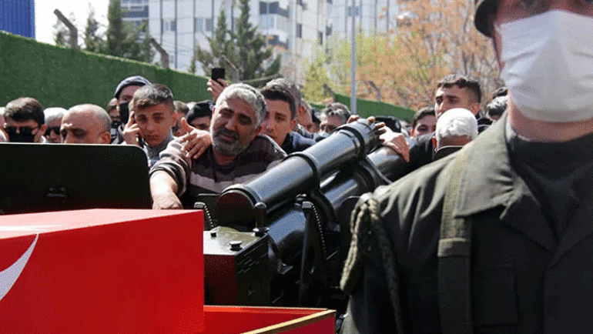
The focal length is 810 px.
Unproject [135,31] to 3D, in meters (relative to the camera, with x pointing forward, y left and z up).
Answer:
(46.66, 9.34, 7.87)

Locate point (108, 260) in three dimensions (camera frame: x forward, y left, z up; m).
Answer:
(2.12, 0.49, -0.25)

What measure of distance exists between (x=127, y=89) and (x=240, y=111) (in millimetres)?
3078

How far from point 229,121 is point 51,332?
3018mm

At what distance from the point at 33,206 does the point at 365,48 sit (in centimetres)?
5703

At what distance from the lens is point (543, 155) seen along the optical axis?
1670mm

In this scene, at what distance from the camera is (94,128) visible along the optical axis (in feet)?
19.1

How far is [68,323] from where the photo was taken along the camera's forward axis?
201 centimetres

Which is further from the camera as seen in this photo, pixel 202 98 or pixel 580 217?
pixel 202 98

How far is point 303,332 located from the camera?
246cm

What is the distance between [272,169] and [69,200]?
1.48 m

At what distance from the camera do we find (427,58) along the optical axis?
146ft

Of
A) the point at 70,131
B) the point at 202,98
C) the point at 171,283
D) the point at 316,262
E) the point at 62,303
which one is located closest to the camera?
the point at 62,303

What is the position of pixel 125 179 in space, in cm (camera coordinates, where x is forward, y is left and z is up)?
(271, 58, -4)

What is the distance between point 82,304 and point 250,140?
9.56 feet

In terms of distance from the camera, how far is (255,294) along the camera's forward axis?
3.23 metres

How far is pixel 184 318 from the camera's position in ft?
8.07

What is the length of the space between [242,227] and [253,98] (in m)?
1.50

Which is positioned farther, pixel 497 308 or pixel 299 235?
pixel 299 235

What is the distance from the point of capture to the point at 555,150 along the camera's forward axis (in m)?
1.66

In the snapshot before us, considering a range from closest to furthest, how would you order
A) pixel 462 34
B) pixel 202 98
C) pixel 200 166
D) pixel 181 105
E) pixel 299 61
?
pixel 200 166
pixel 181 105
pixel 202 98
pixel 462 34
pixel 299 61

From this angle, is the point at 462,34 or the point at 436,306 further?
the point at 462,34

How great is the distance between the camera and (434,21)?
4281 centimetres
